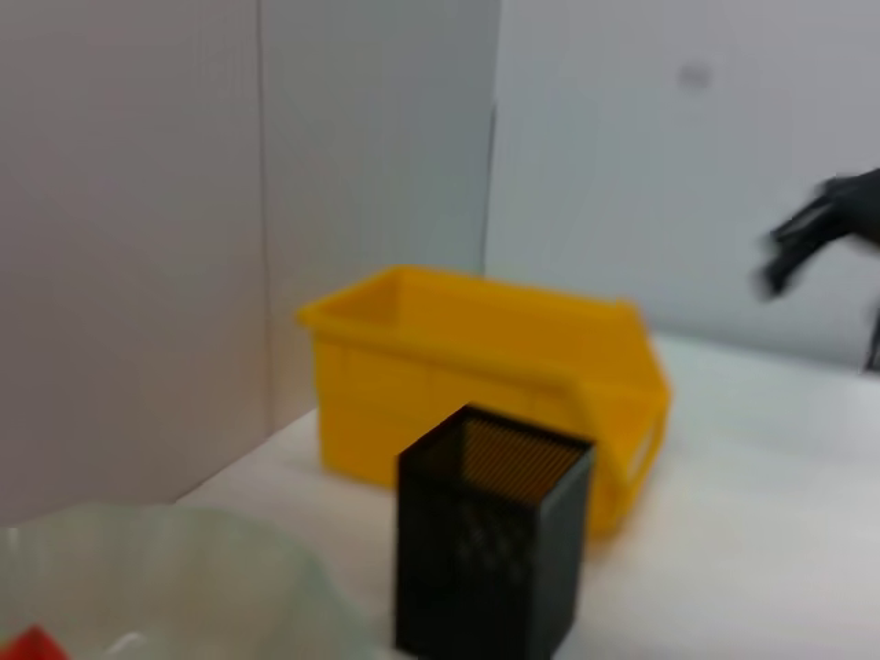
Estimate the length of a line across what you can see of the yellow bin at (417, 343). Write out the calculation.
Actual size ≈ 23.7 cm
Opposite edges: (316, 368), (663, 427)
Size in pixels = √((663 − 316)² + (427 − 368)²) = 352 px
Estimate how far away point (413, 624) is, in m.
0.407
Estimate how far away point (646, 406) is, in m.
0.569
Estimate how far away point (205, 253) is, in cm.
51.1
